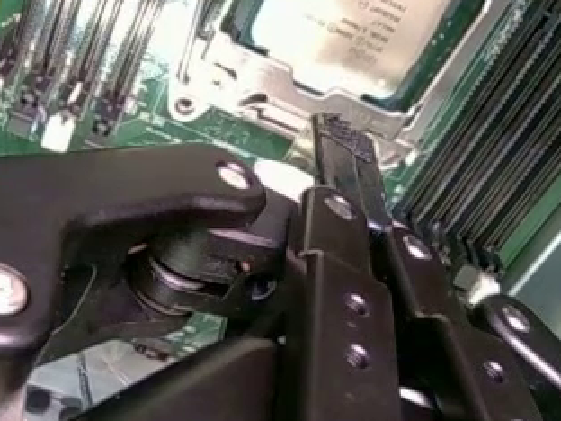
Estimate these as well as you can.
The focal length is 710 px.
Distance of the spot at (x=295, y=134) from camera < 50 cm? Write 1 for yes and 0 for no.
1

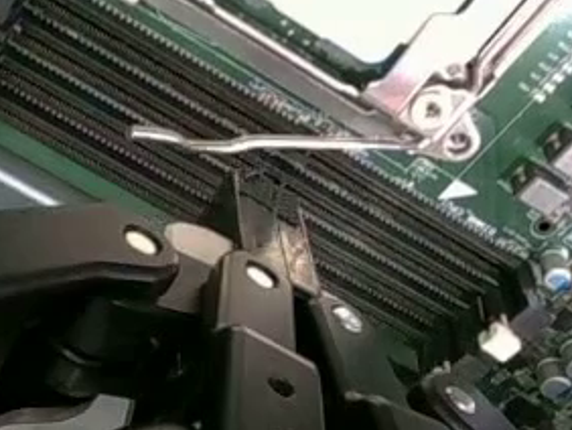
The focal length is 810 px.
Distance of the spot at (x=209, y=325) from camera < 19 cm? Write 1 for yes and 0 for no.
1

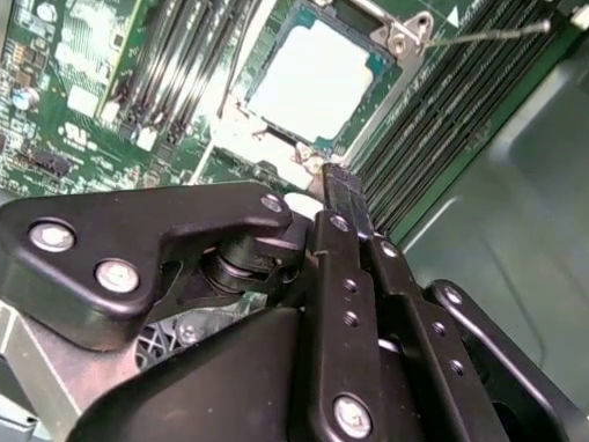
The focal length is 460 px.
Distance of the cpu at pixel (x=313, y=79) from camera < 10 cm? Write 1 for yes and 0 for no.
0

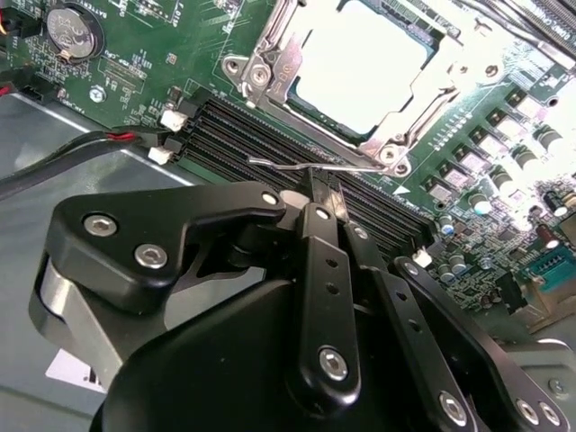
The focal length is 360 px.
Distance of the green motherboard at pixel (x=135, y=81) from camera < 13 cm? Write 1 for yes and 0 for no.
0

